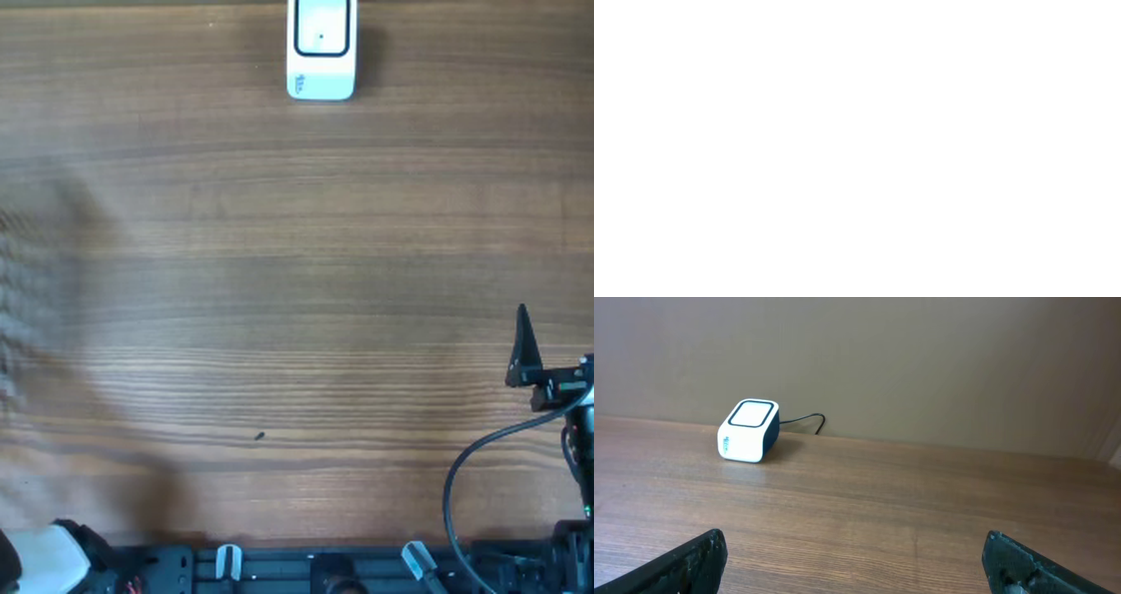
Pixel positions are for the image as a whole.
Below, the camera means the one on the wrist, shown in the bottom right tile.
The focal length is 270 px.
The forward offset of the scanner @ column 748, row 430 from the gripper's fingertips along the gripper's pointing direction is 0.387m.
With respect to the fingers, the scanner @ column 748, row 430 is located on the left.
